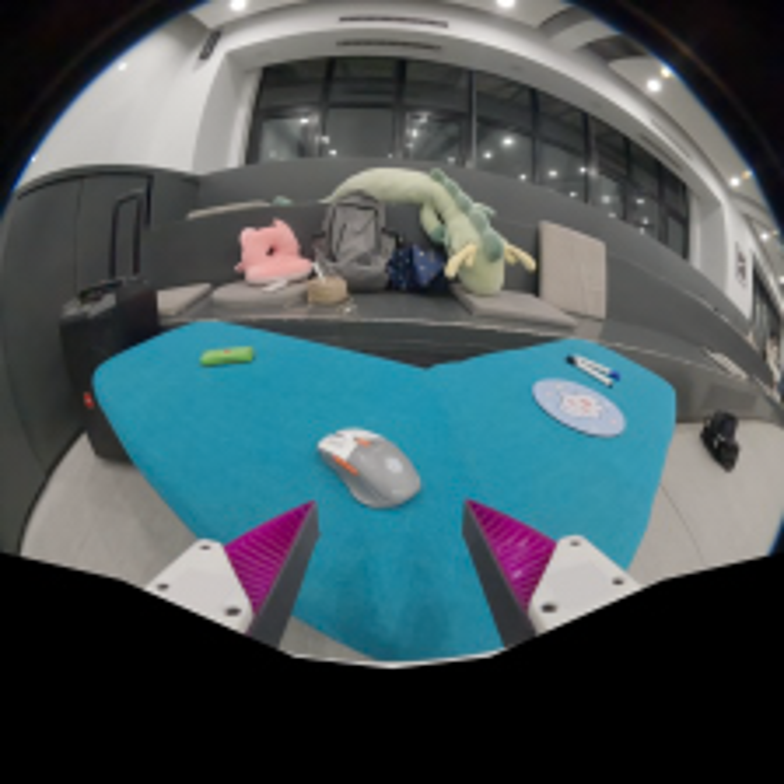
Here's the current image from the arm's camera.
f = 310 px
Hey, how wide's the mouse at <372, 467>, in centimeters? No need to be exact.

Around 6 cm.

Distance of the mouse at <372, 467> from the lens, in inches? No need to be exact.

Around 12 in.

